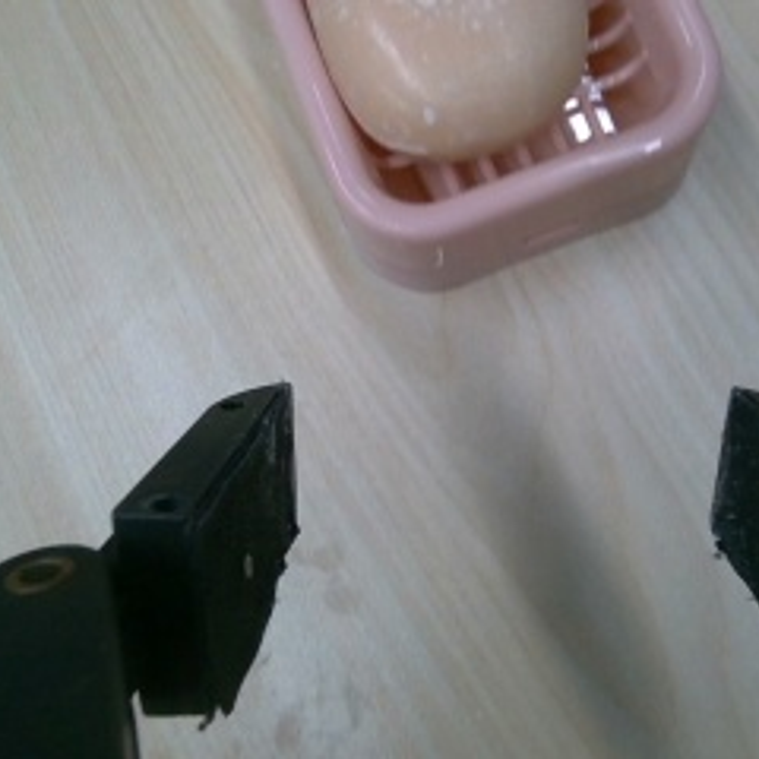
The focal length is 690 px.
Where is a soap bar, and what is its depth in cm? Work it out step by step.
Position in the image: (456, 71)
Endpoints: (333, 80), (577, 80)
Apparent span = 577 - 333 = 244 px
Actual span ≈ 5.0 cm
Distance = focal length × actual span / apparent span = 690 × 5.0 / 244 = 14.1 cm
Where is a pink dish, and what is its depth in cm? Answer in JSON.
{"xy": [447, 219], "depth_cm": 14.0}
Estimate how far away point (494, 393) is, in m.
0.17
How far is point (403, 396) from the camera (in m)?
0.17
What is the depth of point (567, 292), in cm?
17.0
